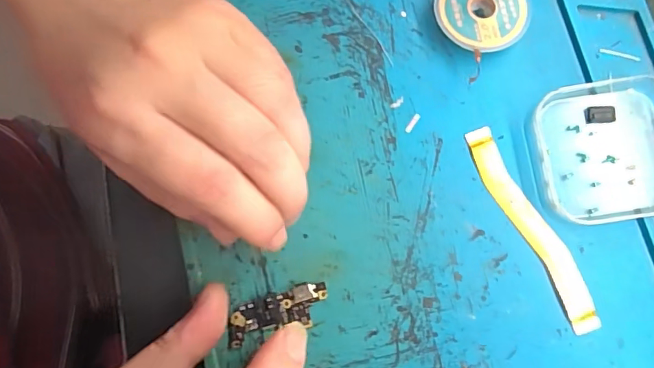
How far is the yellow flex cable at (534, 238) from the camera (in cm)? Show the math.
Endpoints: (473, 131), (595, 330)
True size ~ 10.8 cm
Apparent size = sqrt((595 - 473)**2 + (330 - 131)**2) = 233 px
Focal length ~ 470 px
Depth = focal length * true size / apparent size = 470 * 10.8 / 233 = 21.8 cm
